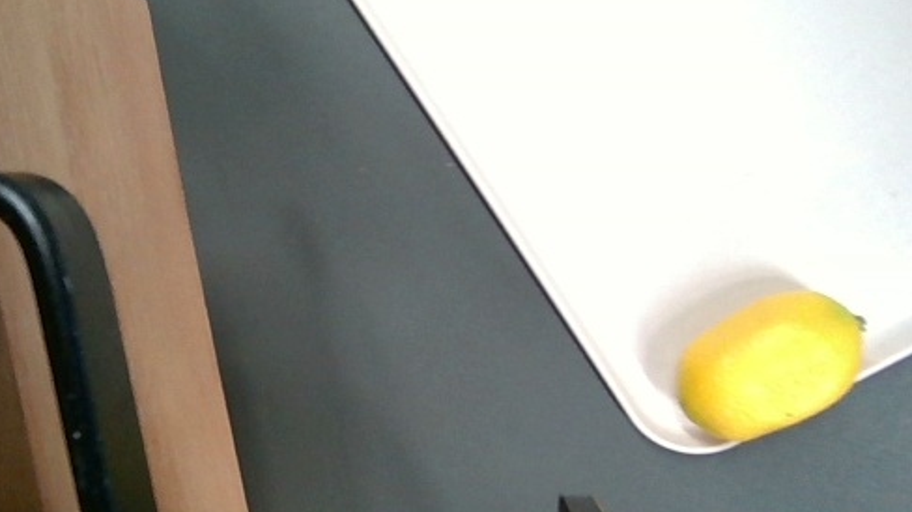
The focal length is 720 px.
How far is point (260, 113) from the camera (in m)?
0.393
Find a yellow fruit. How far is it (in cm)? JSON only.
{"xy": [776, 363], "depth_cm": 30.0}
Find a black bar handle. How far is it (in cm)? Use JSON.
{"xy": [49, 225], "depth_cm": 11.6}
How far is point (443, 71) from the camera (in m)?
0.364
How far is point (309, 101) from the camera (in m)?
0.385
